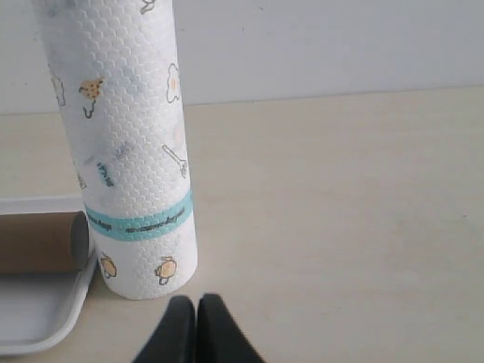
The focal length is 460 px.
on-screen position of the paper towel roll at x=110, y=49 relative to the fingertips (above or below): above
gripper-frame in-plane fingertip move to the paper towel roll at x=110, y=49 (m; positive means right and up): [-0.05, 0.06]
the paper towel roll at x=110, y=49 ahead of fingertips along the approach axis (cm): 17
